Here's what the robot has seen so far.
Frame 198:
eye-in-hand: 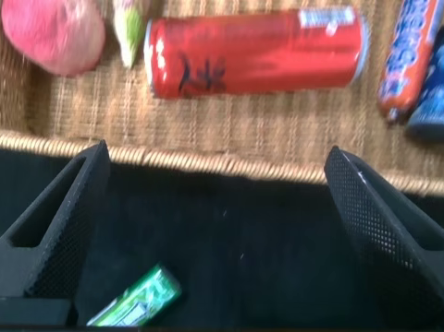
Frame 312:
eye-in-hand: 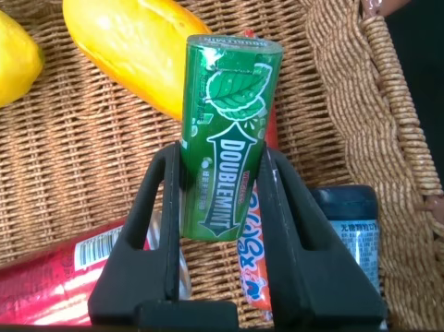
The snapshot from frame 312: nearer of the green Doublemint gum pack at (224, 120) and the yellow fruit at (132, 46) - the green Doublemint gum pack
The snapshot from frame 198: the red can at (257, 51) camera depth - 21.1 cm
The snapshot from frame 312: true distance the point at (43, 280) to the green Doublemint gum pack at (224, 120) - 12.4 cm
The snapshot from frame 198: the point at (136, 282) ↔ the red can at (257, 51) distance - 19.9 cm
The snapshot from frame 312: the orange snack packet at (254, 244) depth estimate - 16.7 cm
